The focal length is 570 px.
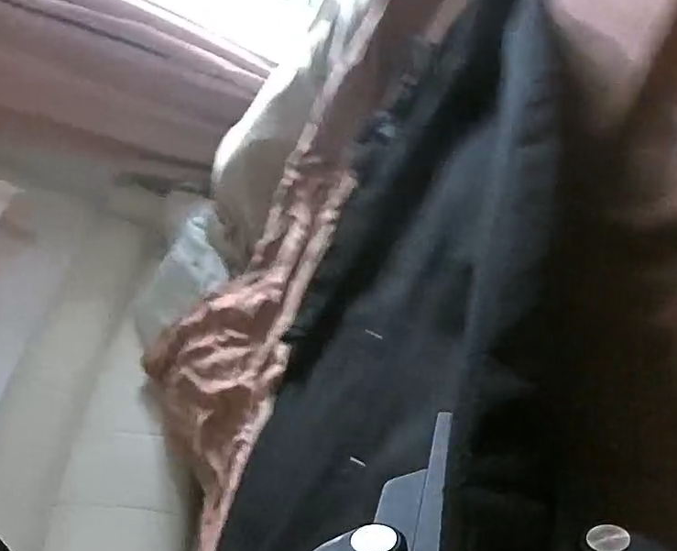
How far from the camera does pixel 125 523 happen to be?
1.22 metres

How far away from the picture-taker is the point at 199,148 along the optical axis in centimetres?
193.9

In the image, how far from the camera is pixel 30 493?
1223mm

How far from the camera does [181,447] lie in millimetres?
1402

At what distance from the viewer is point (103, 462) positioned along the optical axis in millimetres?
1338

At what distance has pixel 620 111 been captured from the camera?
20.3 centimetres

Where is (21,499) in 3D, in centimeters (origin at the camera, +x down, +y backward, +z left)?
(52.3, -120.3, 82.3)

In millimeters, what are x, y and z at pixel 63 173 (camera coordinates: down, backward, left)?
(-387, -2056, 1095)

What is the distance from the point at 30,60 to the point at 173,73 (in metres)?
0.58

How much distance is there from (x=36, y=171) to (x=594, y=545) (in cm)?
236.5

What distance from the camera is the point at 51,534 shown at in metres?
1.16

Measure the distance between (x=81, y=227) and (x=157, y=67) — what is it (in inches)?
27.59

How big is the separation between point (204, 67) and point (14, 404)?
1.14m

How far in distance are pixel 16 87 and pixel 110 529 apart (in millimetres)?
1517

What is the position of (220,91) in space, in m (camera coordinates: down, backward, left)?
(-0.582, -1.780, 0.402)

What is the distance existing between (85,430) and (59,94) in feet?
3.74

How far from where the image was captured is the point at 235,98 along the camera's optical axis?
1797mm

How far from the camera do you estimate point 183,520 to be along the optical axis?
1.27 metres
